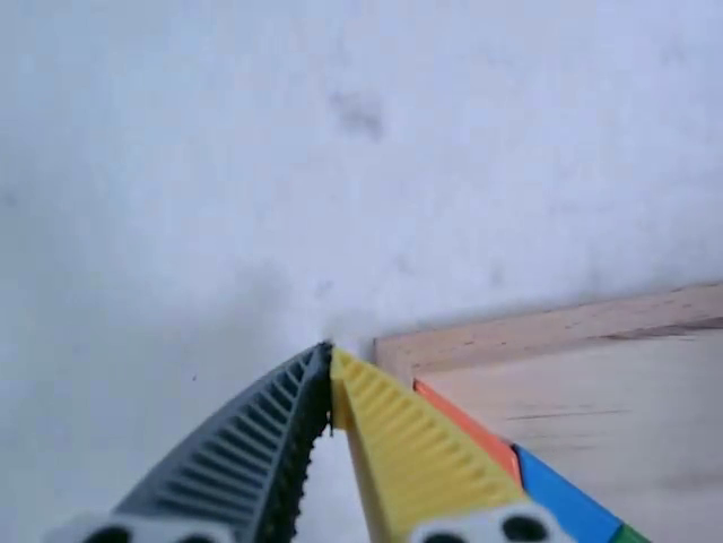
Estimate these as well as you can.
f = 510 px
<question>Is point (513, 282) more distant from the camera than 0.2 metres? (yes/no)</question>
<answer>no</answer>
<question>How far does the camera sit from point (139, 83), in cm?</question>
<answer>roughly 17.8 centimetres</answer>
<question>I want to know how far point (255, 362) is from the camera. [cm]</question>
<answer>roughly 16.4 centimetres</answer>
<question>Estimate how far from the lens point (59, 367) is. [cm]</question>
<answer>roughly 17.1 centimetres</answer>
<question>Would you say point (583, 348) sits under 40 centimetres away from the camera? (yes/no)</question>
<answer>yes</answer>
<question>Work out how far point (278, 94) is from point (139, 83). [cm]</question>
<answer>roughly 5.0 centimetres</answer>
